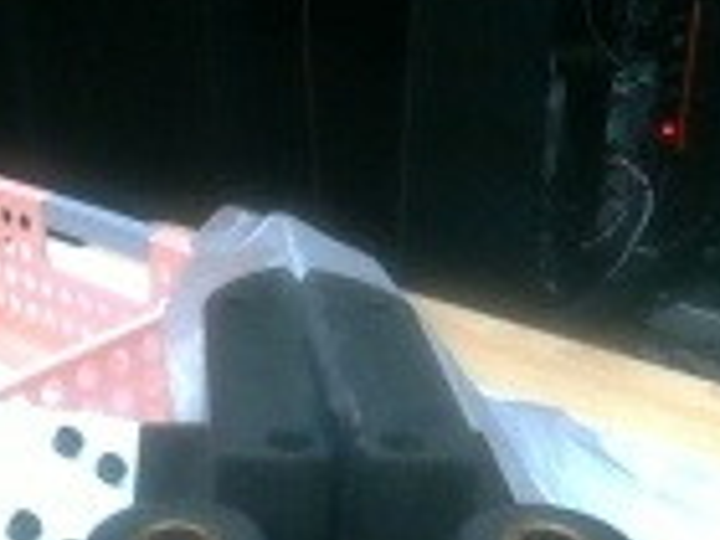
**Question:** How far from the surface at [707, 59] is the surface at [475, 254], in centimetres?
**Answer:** 62.7 centimetres

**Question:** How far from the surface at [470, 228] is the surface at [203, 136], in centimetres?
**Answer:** 43.0 centimetres

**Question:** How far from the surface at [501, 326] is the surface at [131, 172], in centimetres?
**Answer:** 105.8 centimetres

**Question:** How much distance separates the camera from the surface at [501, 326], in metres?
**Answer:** 0.608 metres

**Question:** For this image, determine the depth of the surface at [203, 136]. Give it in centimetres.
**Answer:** 153.4 centimetres

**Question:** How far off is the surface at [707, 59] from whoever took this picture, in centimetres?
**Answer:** 204.7 centimetres

